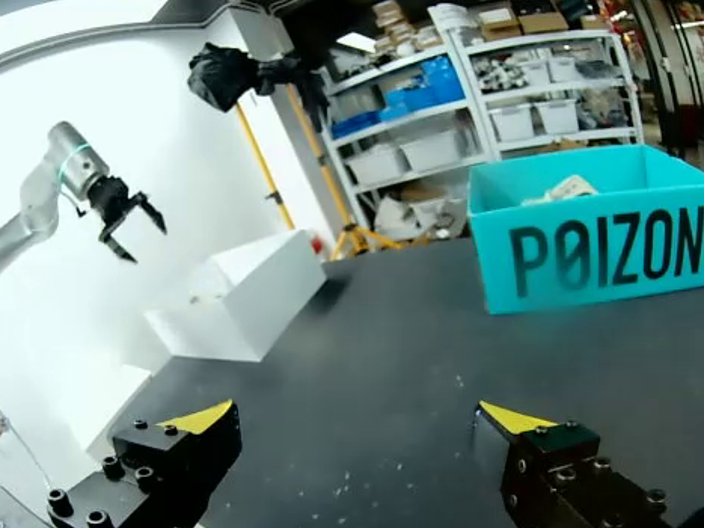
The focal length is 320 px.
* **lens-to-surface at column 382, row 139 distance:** 247.0 cm
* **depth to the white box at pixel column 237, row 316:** 53.6 cm
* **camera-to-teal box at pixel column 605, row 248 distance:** 31.0 cm
